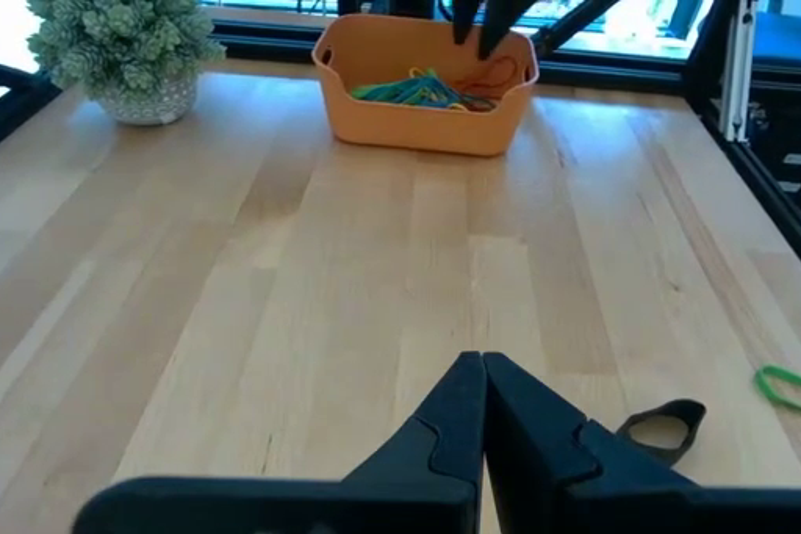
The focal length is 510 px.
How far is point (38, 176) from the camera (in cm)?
42.7
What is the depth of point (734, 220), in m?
0.452
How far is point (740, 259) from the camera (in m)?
0.414
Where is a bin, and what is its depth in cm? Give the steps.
Pixel: (418, 108)
Edge pixels: (317, 74), (531, 95)
Span in pixels = sqrt((531 - 317)^2 + (95 - 74)^2) = 215 px
Physical span: about 18.9 cm
Depth = focal length * physical span / span in pixels = 510 * 18.9 / 215 = 44.8 cm
